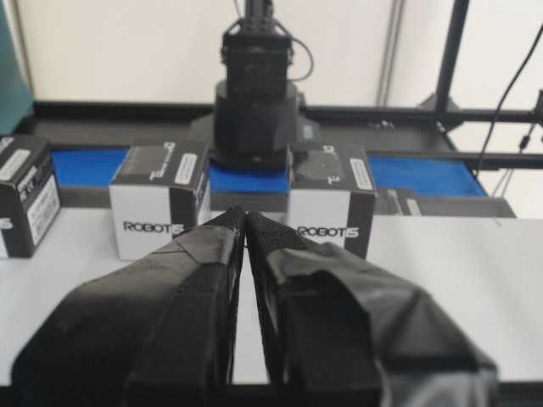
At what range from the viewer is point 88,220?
374 millimetres

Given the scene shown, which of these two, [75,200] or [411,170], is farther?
[411,170]

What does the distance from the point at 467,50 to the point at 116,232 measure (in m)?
0.82

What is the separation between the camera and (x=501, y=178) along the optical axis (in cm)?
72.4

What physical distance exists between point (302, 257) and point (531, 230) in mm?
356

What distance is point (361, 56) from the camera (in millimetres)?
909

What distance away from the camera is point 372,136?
0.76 meters

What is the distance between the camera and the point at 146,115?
796 millimetres

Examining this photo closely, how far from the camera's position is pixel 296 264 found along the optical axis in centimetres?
7.0

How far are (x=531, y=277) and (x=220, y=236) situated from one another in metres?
0.30

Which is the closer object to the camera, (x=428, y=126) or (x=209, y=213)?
(x=209, y=213)

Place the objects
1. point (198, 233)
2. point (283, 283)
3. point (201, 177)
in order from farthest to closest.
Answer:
1. point (201, 177)
2. point (198, 233)
3. point (283, 283)

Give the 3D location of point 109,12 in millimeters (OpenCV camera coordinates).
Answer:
(-239, -295, 846)

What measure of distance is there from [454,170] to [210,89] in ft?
1.42

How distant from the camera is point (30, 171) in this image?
0.33 meters

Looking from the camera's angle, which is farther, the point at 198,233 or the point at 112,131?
the point at 112,131

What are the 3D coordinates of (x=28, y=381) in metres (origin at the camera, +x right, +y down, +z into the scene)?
(-0.019, 0.015, 0.045)

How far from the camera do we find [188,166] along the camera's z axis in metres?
0.33

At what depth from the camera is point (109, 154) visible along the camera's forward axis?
68.3cm

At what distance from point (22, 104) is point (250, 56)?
403mm

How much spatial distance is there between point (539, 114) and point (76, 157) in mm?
672

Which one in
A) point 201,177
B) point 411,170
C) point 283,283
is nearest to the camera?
point 283,283

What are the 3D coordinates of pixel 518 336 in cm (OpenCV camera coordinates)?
(14.0, 7.4, 29.2)
